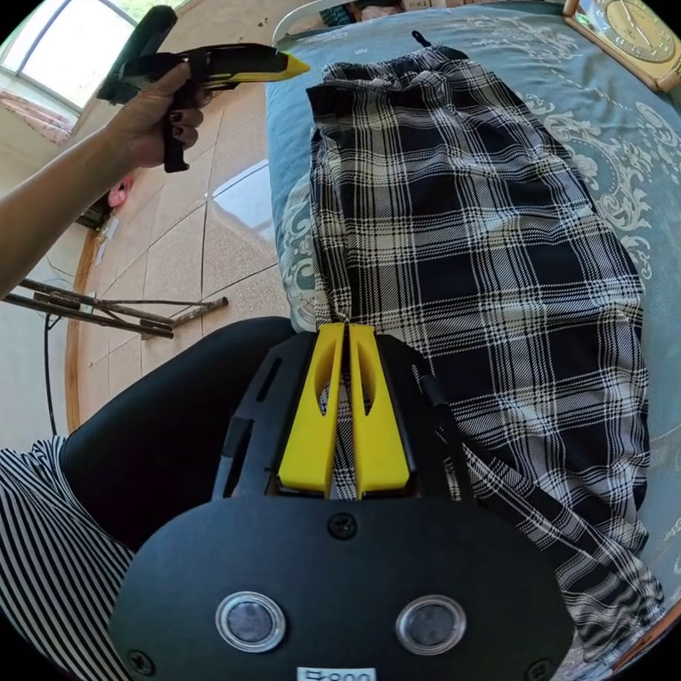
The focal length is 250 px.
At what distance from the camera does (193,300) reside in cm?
117.5

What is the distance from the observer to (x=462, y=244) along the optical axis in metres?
0.204

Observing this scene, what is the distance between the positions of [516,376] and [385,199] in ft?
0.683

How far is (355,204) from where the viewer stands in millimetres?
240

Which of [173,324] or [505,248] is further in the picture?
[173,324]

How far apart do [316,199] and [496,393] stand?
26.1 cm

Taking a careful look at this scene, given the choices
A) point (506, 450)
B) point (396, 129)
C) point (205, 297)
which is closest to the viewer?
point (506, 450)

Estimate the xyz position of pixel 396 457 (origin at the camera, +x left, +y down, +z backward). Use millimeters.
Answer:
(-16, 33, -66)

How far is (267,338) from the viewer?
0.254 m

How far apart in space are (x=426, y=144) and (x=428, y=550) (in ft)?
1.094

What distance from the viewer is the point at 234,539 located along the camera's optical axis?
41mm

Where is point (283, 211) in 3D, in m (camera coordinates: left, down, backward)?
(0.071, -0.159, -0.283)

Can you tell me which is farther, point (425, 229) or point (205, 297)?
point (205, 297)

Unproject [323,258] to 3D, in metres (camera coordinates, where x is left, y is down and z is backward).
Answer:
(0.017, -0.080, -0.238)

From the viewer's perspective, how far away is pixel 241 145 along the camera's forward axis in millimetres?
1268

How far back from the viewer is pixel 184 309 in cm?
117.1

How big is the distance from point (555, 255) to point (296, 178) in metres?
0.304

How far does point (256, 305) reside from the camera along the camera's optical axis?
1.014 m

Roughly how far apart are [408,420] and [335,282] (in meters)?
0.177

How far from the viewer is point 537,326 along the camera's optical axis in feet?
0.573

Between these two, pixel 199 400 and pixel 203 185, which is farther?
pixel 203 185

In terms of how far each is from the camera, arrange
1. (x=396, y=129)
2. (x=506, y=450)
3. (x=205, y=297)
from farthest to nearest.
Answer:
1. (x=205, y=297)
2. (x=396, y=129)
3. (x=506, y=450)

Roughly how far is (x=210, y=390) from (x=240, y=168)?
152.0 centimetres
